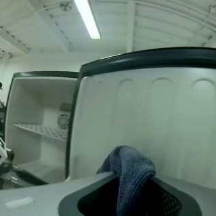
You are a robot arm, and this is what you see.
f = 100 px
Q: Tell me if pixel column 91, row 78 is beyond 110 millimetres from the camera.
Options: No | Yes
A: Yes
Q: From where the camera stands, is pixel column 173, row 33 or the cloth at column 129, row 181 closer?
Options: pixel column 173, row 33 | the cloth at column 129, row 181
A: the cloth at column 129, row 181
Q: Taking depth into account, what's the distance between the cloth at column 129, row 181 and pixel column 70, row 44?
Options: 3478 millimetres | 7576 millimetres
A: 3478 millimetres
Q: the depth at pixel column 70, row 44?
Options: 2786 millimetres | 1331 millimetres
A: 2786 millimetres
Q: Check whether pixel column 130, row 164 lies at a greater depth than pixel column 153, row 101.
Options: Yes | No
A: No
